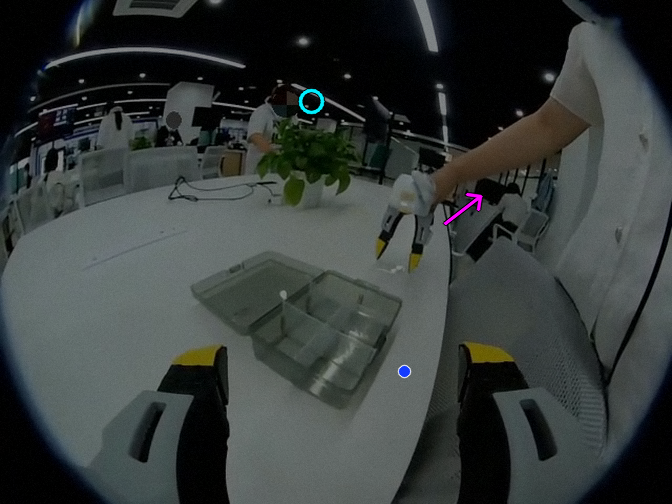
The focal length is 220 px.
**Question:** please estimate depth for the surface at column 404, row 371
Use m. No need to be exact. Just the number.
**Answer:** 0.2

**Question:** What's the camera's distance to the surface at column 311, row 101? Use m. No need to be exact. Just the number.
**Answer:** 4.6

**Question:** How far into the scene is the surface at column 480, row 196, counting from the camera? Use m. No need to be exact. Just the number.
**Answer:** 3.2

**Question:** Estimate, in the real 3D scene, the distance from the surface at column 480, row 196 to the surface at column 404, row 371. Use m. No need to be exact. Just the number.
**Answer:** 3.9

